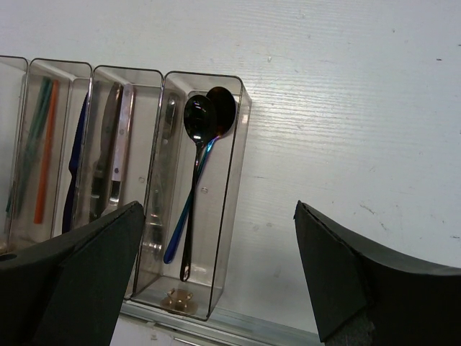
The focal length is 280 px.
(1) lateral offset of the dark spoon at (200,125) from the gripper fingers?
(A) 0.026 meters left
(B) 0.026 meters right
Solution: (A)
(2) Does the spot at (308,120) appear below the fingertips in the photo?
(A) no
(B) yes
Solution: (A)
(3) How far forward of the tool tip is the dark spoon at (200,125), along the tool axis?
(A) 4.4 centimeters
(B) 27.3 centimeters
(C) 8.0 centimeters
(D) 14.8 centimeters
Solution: (D)
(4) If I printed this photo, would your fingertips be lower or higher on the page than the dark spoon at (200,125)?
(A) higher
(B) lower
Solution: (B)
